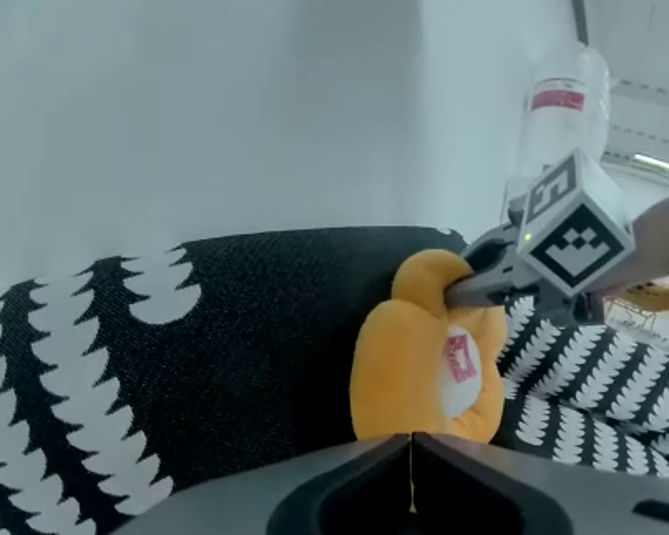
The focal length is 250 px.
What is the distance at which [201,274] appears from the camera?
0.591ft

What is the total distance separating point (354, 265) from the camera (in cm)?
26.2

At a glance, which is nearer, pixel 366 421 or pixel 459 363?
pixel 366 421

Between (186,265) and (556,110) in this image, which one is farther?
(556,110)

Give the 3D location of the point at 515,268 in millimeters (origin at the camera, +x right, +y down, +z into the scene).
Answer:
(157, -5, 184)

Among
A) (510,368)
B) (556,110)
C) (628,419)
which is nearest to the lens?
(628,419)

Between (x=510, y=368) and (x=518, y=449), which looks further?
(x=510, y=368)

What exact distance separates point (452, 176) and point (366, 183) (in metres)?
0.230

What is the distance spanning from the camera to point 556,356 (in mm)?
297

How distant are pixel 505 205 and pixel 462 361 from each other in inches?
25.19

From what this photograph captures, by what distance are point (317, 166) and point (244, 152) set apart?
0.080m

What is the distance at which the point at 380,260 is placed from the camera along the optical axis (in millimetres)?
287

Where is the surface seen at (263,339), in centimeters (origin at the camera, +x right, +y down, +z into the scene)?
(-5.5, 5.2, 18.8)

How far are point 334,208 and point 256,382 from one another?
0.685ft

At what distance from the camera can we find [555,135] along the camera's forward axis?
538 mm

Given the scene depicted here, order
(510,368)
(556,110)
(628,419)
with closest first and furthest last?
(628,419) < (510,368) < (556,110)

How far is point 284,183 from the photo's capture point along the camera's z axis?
263mm

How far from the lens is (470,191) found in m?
0.510

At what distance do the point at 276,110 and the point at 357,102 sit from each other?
0.346 ft

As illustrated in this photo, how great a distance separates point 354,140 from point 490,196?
0.484 metres

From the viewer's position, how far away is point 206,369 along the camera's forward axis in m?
0.160

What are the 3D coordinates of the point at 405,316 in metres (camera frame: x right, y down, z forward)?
(0.061, 0.042, 0.209)

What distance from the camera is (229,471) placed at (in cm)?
14.6
